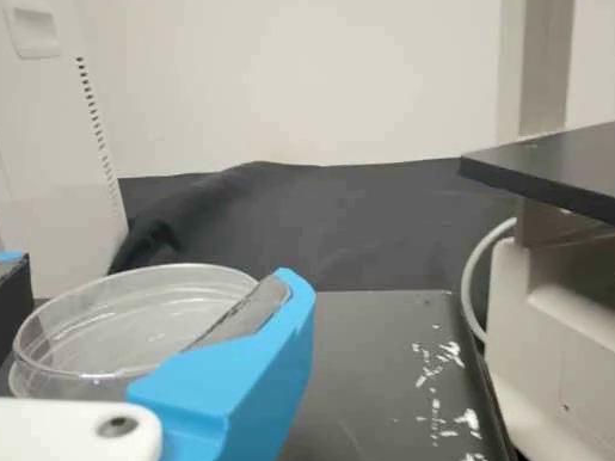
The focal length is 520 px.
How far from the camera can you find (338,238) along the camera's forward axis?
69.1 cm

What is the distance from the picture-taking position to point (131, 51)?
104.5cm

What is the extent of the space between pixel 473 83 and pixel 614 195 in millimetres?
782

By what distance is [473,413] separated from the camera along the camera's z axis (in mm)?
169

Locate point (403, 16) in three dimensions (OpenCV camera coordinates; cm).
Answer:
(16.4, -36.9, 90.4)

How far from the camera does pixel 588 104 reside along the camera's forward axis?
87.2cm

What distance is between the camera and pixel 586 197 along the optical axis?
0.208 m

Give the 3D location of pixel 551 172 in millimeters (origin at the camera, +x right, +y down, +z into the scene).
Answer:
(108, -26, 233)

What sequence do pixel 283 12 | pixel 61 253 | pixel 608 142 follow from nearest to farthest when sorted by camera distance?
pixel 608 142 < pixel 61 253 < pixel 283 12

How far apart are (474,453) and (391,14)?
877 millimetres

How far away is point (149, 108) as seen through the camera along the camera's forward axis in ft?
3.567

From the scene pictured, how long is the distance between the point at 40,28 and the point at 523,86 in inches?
17.06

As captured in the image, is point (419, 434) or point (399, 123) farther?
point (399, 123)

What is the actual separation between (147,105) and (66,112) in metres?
0.556

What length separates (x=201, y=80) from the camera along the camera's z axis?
103.6cm

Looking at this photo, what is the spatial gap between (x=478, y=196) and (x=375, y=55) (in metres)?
0.332

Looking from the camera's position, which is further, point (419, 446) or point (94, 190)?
point (94, 190)

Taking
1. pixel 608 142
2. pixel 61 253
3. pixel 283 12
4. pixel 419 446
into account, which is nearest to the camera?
pixel 419 446

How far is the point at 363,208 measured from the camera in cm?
79.1

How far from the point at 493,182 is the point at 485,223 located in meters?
0.453

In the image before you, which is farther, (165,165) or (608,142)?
(165,165)

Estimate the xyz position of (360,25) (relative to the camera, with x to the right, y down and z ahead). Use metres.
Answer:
(0.093, -0.362, 0.926)

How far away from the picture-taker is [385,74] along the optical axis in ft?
3.112
